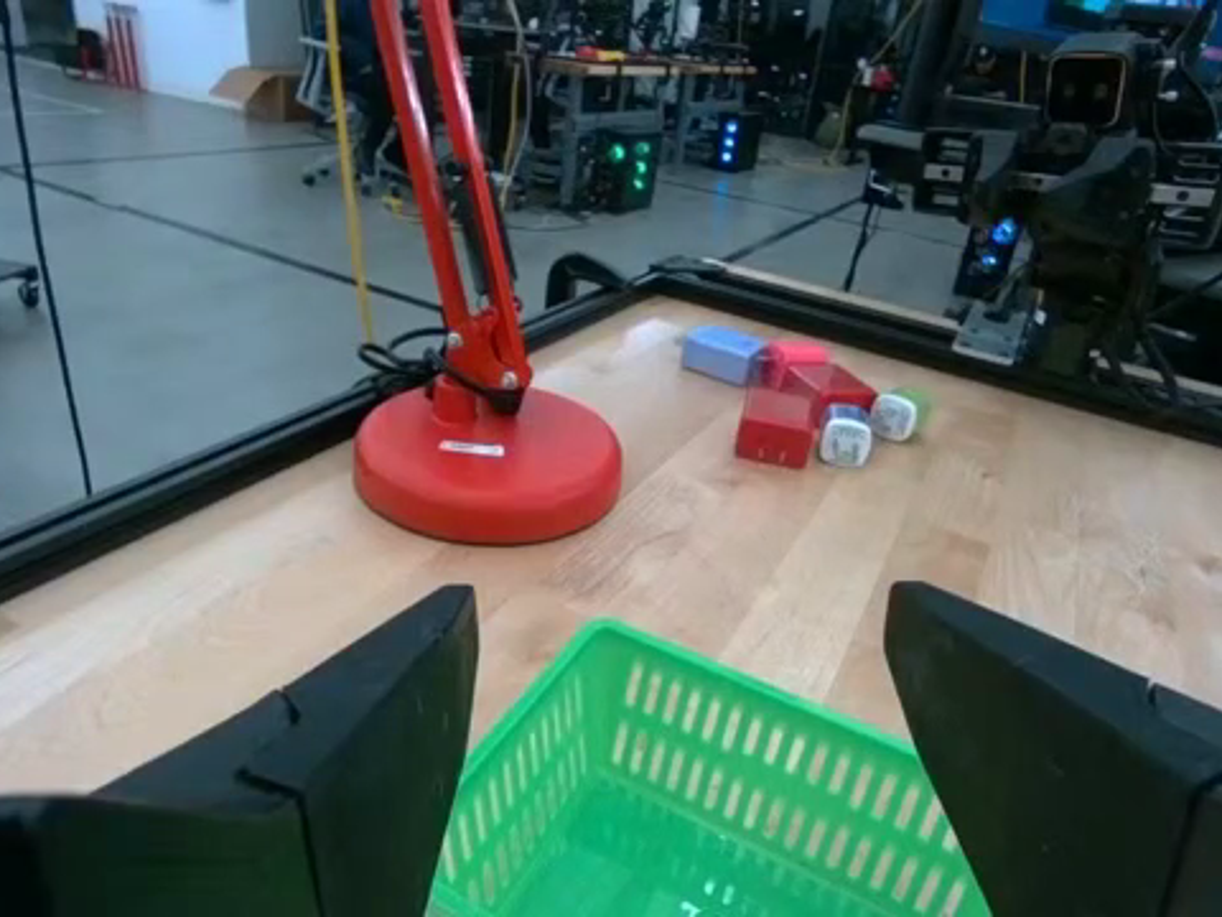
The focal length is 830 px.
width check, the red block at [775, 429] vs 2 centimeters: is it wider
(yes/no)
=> yes
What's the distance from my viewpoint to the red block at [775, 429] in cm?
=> around 50.4 centimeters
